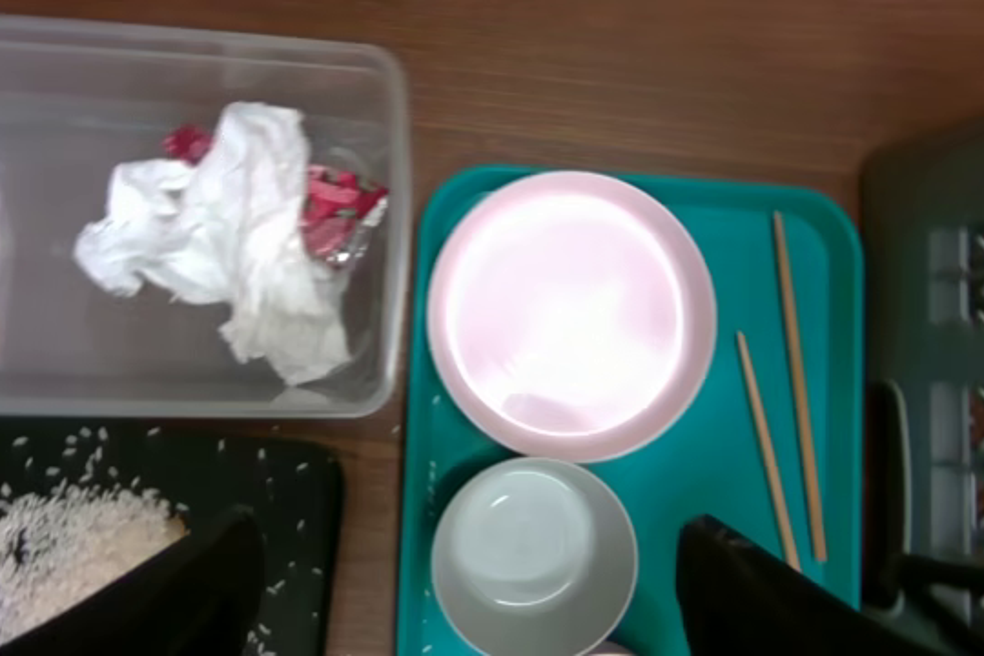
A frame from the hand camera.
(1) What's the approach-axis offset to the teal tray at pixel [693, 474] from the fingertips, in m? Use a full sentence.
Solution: Projected onto the approach axis, the distance from the fingertips to the teal tray at pixel [693, 474] comes to 0.244 m.
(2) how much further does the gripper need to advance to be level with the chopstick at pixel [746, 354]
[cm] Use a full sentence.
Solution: Along the tool axis, the chopstick at pixel [746, 354] sits beyond the tool tip by 28.6 cm.
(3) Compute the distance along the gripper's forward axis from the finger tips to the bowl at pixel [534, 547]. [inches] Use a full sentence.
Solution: The approach-axis offset between the TCP and the bowl at pixel [534, 547] is 8.2 in.
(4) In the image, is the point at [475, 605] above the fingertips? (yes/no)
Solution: No.
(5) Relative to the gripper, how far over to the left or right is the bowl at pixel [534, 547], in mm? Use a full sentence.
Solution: Measured sideways from the fingers, the position of the bowl at pixel [534, 547] is 40 mm right.
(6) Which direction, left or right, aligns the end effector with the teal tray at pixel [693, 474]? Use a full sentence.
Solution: To grasp the teal tray at pixel [693, 474], the jaws have to slide right.
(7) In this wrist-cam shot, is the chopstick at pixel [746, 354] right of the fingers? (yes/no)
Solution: yes
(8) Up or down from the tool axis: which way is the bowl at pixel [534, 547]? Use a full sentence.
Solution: For pointing at the bowl at pixel [534, 547], the required vertical shift in the end effector's frame is down.
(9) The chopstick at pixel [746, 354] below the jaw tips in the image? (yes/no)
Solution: No.
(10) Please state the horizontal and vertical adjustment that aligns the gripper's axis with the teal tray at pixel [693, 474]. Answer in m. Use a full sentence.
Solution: The sideways and vertical offset from the gripper's axis to the teal tray at pixel [693, 474] is 0.148 m right and 0.191 m down.
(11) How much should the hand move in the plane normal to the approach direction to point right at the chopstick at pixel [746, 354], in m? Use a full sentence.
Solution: The sideways and vertical offset from the gripper's axis to the chopstick at pixel [746, 354] is 0.187 m right and 0.121 m down.
